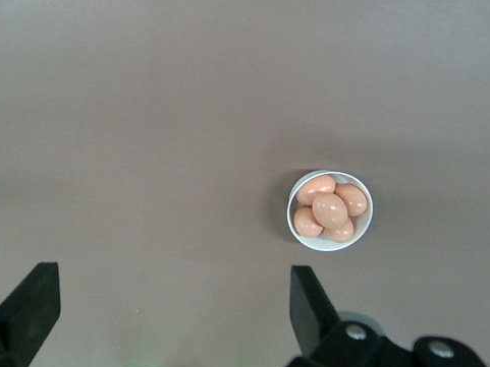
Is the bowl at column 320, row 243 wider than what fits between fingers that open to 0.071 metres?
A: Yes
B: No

A: Yes

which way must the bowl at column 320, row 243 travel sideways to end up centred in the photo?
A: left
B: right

A: left

